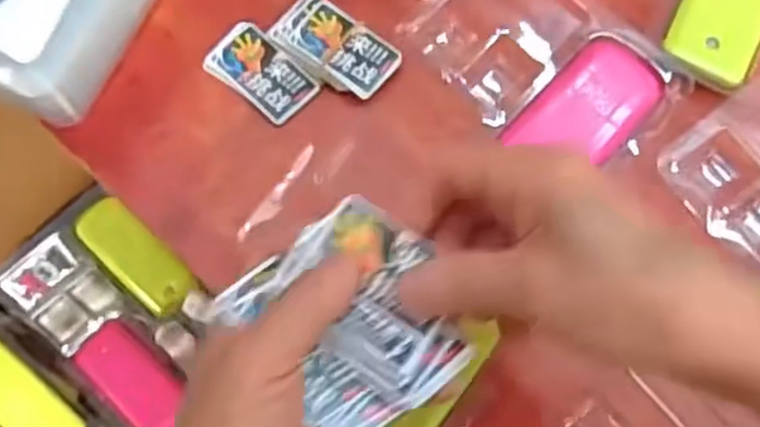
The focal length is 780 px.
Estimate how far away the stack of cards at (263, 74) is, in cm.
39.6
